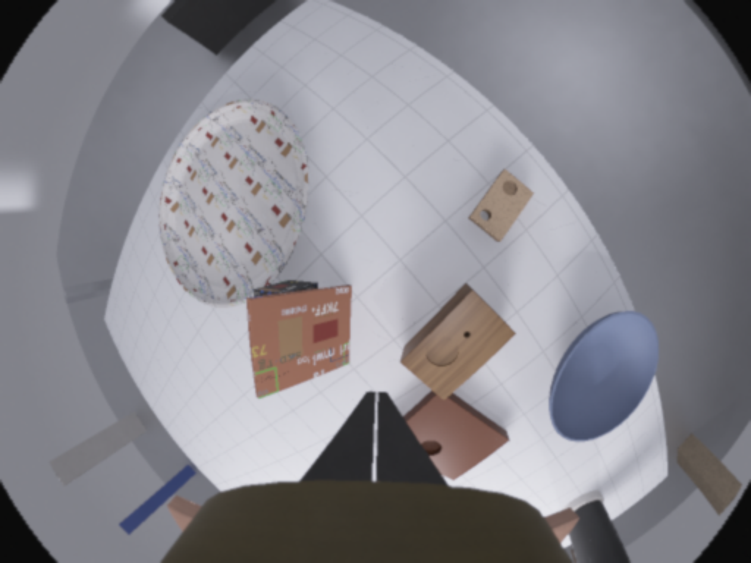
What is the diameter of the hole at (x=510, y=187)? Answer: around 0.6 inches
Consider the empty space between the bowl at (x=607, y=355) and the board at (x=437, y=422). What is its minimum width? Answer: around 2.2 inches
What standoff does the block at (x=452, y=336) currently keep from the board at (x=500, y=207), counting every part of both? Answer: around 2.0 inches
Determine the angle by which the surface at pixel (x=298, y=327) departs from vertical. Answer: around 27°
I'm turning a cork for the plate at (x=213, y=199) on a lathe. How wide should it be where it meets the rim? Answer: around 10.0 inches
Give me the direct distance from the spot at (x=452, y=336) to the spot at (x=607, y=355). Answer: around 8.4 inches
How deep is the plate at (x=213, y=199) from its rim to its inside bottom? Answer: around 0.8 inches
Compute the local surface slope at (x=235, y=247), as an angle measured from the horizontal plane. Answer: around 0°
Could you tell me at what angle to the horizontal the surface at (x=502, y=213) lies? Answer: around 0°
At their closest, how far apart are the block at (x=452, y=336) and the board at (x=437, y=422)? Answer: around 0.2 inches
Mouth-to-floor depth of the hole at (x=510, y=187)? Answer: around 0.3 inches
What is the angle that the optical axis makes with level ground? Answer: around 76°
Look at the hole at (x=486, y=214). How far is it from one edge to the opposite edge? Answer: around 0.4 inches
